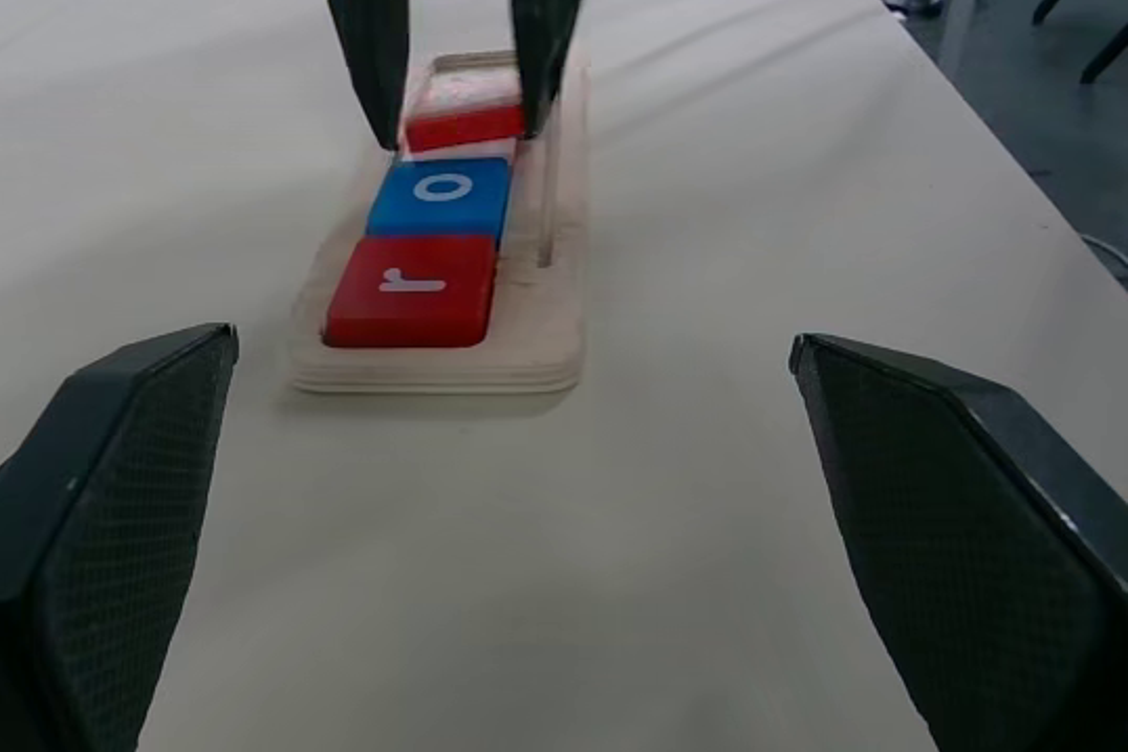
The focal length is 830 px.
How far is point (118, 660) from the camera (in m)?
0.068
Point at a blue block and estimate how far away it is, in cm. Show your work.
Location: (426, 197)
Edge pixels: (379, 196), (507, 200)
Apparent size = √((507 - 379)² + (200 - 196)²) = 128 px
Physical size ≈ 3.5 cm
Depth = focal length · physical size / apparent size = 830 · 3.5 / 128 = 22.7 cm
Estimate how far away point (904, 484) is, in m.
0.079
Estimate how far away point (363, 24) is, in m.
0.209
